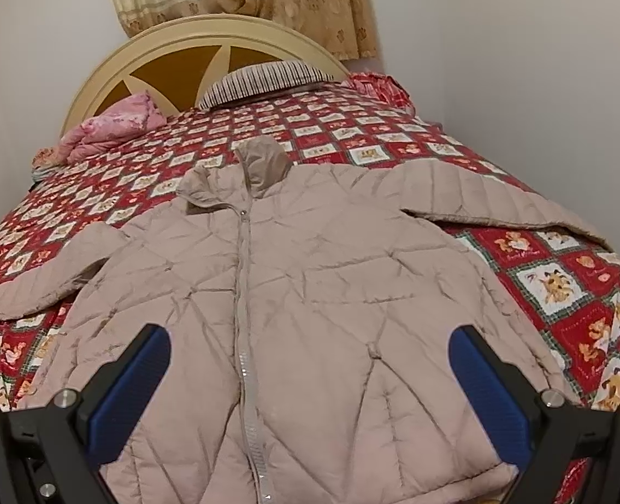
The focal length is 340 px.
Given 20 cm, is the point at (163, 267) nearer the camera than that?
no
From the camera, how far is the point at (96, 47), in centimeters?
It's 143.3 cm away.
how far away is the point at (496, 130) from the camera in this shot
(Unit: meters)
It's 1.553 m away.
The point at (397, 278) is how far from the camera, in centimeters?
Depth: 33.0 cm.
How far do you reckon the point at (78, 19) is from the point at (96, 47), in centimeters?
The distance is about 25.6 cm.
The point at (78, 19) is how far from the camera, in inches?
The point at (78, 19) sits about 50.7 in away.
